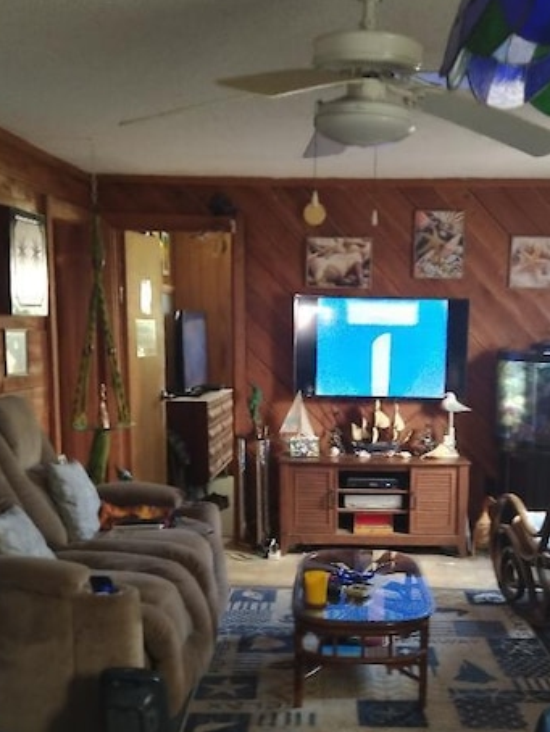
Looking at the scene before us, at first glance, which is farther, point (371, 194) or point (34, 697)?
point (371, 194)

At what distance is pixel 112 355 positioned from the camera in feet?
17.6

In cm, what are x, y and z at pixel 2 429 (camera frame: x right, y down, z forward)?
(-124, 30, 444)

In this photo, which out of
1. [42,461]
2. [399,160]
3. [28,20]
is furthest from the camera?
[399,160]

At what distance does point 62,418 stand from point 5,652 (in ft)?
8.89

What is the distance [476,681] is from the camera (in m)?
3.81

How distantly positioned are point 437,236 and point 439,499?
5.67 feet

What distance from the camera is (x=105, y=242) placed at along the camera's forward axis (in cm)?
648

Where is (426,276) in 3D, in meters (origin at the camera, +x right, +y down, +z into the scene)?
(1.01, -0.58, 6.32)

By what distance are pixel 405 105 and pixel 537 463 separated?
354 centimetres

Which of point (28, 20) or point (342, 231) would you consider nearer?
point (28, 20)

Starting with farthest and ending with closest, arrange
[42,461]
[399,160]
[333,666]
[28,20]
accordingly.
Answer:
[399,160] > [42,461] > [333,666] > [28,20]

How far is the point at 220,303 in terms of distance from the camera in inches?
321

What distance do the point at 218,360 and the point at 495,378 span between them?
2517mm

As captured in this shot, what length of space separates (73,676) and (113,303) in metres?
3.53

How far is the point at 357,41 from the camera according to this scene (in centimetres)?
252

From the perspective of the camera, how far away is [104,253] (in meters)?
6.34

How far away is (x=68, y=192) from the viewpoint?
6.15 metres

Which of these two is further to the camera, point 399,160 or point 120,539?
point 399,160

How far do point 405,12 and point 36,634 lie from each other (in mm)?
2332

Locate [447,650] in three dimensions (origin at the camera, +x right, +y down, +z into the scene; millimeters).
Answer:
(790, 1304, 4173)

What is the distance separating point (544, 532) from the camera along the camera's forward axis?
14.3 feet

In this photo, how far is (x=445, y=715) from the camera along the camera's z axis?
3469mm
